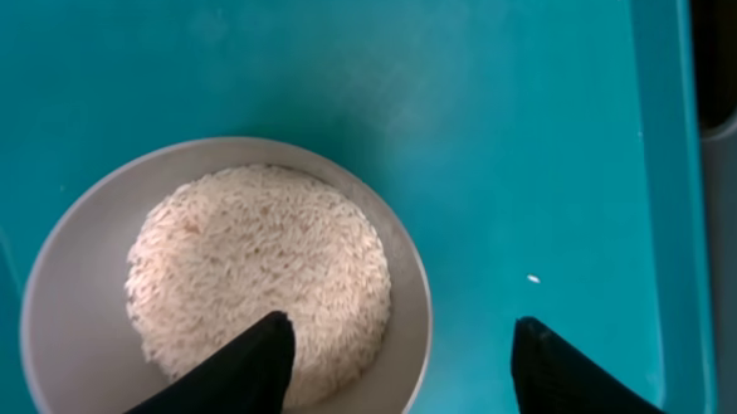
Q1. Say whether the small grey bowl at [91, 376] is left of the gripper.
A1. Yes

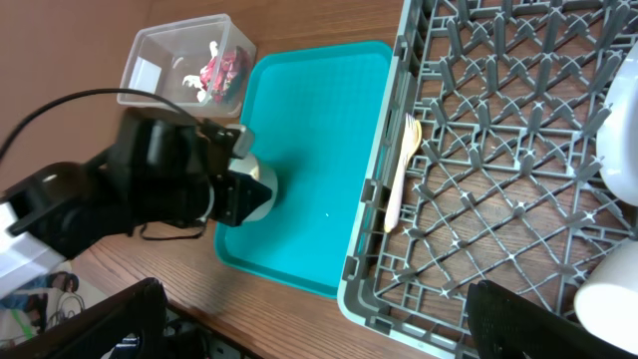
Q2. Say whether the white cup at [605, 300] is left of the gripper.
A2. No

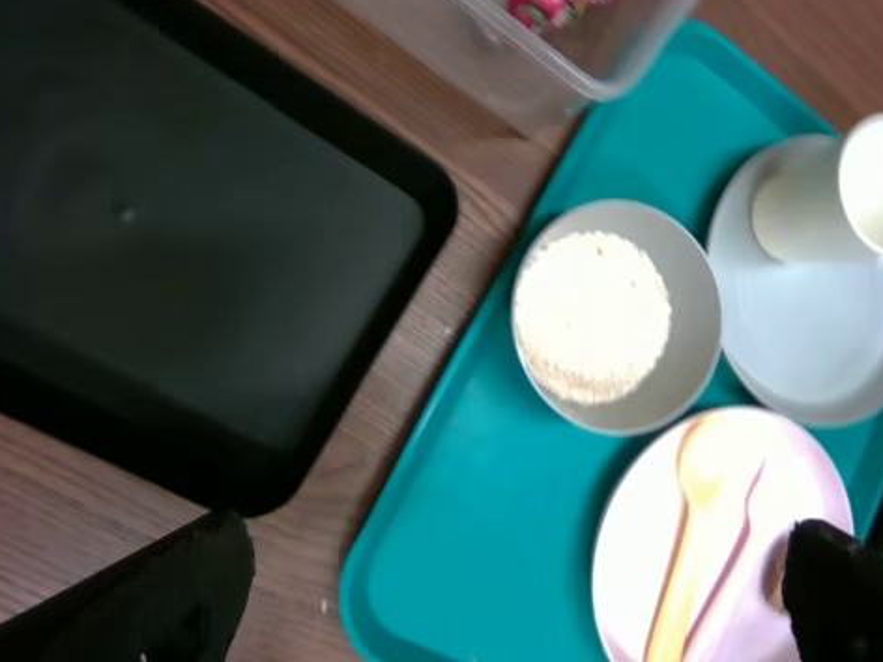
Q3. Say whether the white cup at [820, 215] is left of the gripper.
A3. No

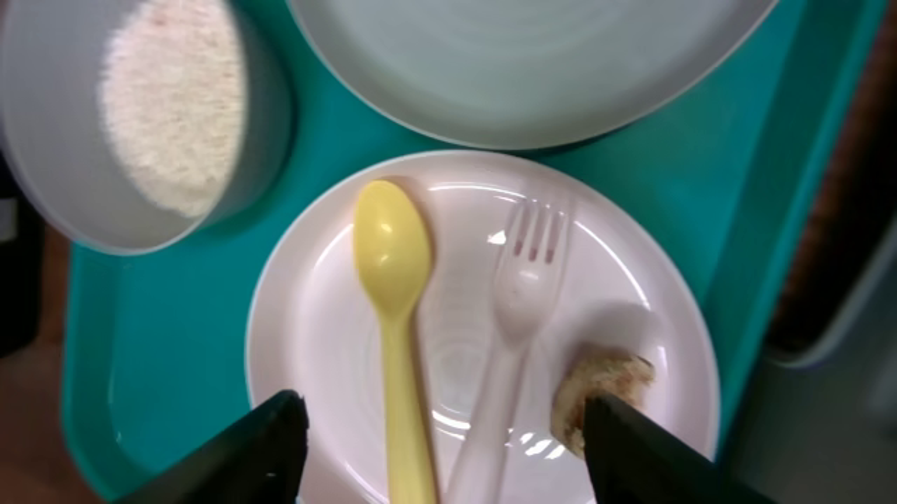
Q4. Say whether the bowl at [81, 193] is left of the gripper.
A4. Yes

